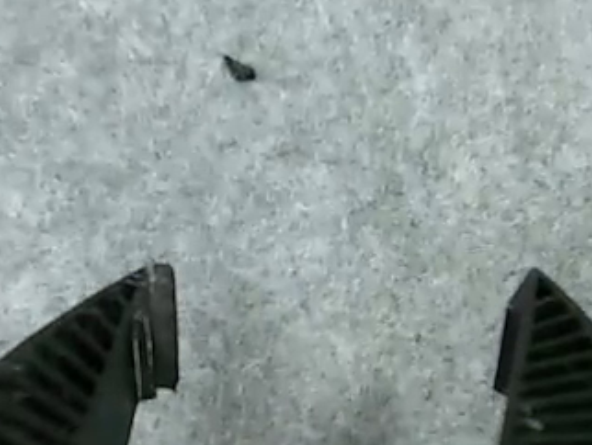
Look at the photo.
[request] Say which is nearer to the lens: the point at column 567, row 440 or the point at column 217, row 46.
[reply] The point at column 567, row 440.
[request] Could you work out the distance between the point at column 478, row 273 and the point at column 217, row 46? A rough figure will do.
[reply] Roughly 0.06m.
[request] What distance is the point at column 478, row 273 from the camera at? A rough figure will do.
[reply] Roughly 0.16m.
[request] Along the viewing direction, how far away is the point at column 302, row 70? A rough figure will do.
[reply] Roughly 0.15m.
